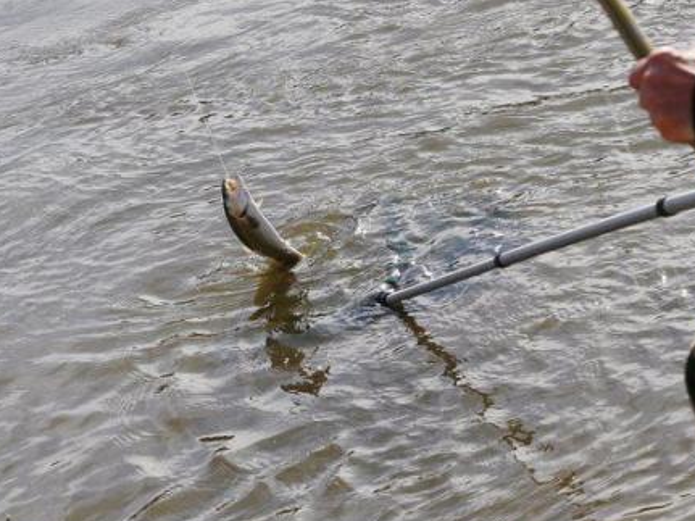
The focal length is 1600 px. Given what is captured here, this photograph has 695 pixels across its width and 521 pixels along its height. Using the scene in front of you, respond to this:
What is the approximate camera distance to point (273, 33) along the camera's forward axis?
9856mm

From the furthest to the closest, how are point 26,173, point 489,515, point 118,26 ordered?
point 118,26
point 26,173
point 489,515

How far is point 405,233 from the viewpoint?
6730 millimetres

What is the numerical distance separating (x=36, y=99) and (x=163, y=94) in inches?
35.7

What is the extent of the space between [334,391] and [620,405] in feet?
3.74

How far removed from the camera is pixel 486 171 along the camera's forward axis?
7109 millimetres

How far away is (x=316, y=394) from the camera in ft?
18.9

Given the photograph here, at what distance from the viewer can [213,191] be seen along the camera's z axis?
7775 mm

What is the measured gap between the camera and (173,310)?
6638 mm

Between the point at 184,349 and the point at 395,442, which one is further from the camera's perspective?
the point at 184,349

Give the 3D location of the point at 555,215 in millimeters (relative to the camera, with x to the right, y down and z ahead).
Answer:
(849, -184, 6503)

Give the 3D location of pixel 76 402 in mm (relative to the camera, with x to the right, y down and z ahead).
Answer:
(-1008, 528, 6029)

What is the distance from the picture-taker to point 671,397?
16.3 ft

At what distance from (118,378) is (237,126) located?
2.64 meters

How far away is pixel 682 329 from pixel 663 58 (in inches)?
111

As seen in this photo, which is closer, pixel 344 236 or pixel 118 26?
pixel 344 236

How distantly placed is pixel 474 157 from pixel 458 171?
6.0 inches

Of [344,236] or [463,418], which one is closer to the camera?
[463,418]

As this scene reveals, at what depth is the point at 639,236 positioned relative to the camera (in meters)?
6.11

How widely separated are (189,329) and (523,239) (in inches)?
54.5

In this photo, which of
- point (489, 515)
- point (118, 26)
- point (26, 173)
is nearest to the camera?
point (489, 515)

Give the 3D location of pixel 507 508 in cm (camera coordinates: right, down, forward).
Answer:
(47, 73, 468)

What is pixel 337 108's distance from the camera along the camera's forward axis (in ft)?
27.5
